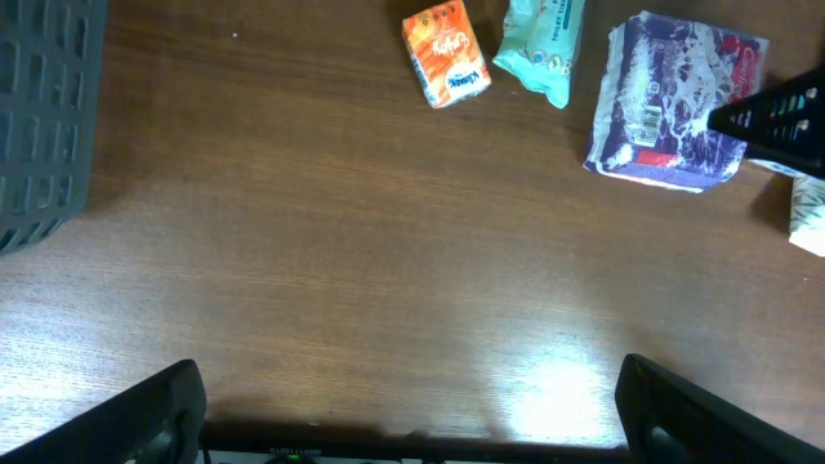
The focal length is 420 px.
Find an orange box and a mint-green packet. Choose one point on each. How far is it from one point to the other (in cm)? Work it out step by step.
Orange box: pixel (440, 38), depth ≈ 34.1 cm
Mint-green packet: pixel (543, 21), depth ≈ 33.5 cm
Difference across the image ≈ 8.4 cm
Depth difference = 34.1 - 33.5 = 0.6 cm
Total distance = sqrt(difference across the image^2 + depth difference^2) = sqrt(8.4^2 + 0.6^2) = 8.4 cm
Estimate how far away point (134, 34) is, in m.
0.33
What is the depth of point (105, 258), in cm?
34.9
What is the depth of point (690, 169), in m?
0.36
